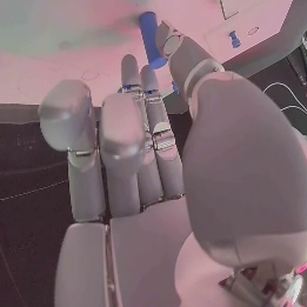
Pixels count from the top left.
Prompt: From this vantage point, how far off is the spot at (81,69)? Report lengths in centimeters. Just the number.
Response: 18.7

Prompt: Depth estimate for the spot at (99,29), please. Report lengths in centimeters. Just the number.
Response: 13.3

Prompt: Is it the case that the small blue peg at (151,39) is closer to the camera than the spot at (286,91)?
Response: yes

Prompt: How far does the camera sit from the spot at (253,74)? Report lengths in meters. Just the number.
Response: 0.593

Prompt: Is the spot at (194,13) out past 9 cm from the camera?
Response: yes

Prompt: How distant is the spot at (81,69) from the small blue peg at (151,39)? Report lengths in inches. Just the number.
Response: 4.5

